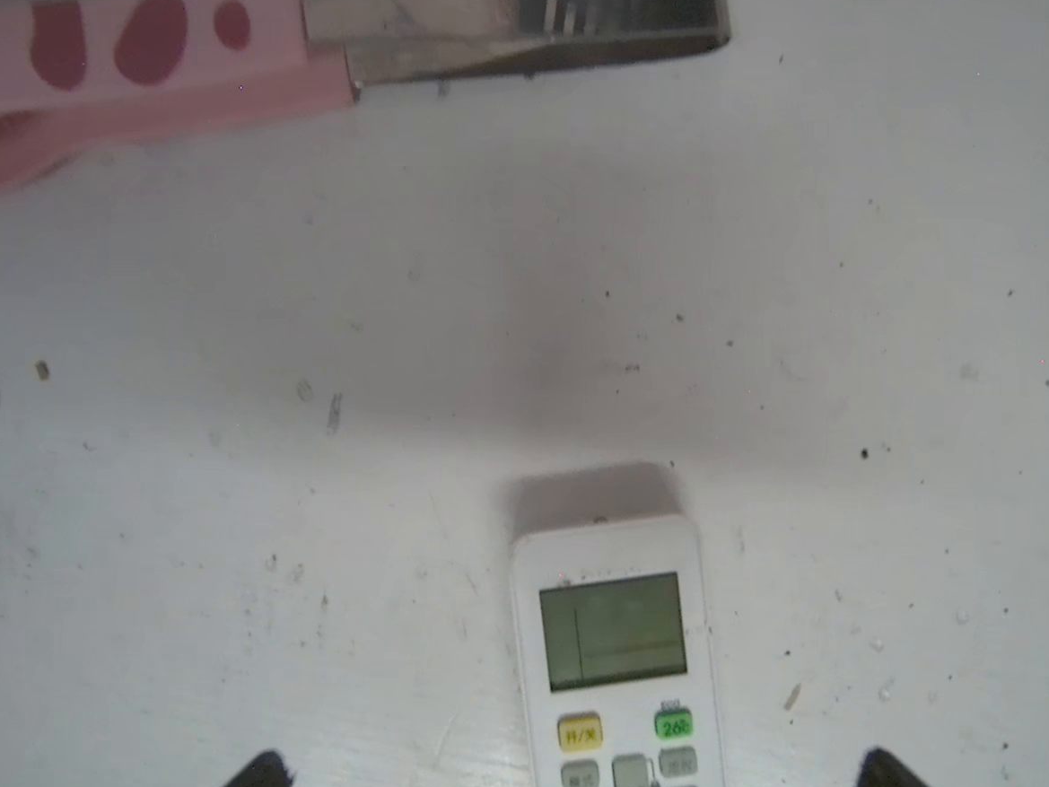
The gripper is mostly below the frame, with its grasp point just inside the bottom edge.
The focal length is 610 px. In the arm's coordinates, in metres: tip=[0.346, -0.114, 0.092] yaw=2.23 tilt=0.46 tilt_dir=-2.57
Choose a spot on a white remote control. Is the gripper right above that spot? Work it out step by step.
White remote control: pixel (615, 660)
Going straight down, the gripper lands at: (550, 630)
Offset right in the picture ≈ 0.018 m
Offset up in the picture ≈ -0.008 m
Picture right, in the arm's axes = (cos(yaw), sin(yaw)) = (cos(2.23), sin(2.23)) = (-0.612, 0.790)
Picture up, in the arm's axes = (-sin(yaw), cos(yaw)) = (-0.790, -0.612)
Move = offset right · picture right + offset up · picture up = 0.018 · (-0.612, 0.790) + (-0.008) · (-0.790, -0.612) = (-0.005, 0.019) m
Goal = tip + move = (0.346, -0.114) + (-0.005, 0.019) = (0.341, -0.095) m
Length of the move = √((-0.005)² + 0.019²) = 0.01965 m
Lined up (within 0.02 m)? 0.01965 < 0.02, so yes
